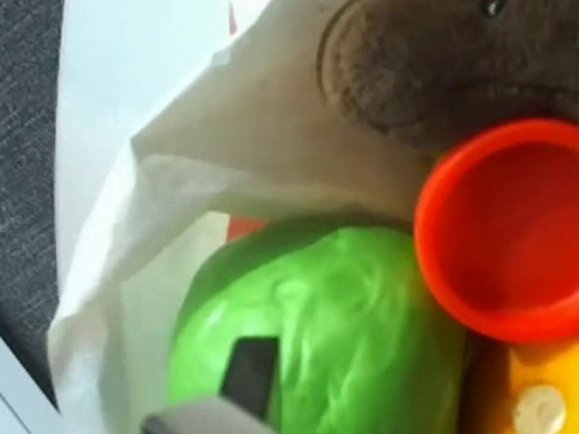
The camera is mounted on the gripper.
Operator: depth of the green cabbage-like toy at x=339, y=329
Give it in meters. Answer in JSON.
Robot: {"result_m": 0.221}
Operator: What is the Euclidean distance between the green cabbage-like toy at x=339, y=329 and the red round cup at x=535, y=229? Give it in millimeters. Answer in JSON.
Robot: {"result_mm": 49}
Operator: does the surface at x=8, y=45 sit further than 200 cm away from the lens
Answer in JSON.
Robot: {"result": false}
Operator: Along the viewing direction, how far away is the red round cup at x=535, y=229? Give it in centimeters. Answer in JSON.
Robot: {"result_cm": 21.9}
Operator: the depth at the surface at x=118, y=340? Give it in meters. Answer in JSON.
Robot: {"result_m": 0.245}
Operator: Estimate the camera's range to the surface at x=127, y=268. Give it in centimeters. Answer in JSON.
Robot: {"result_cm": 23.2}
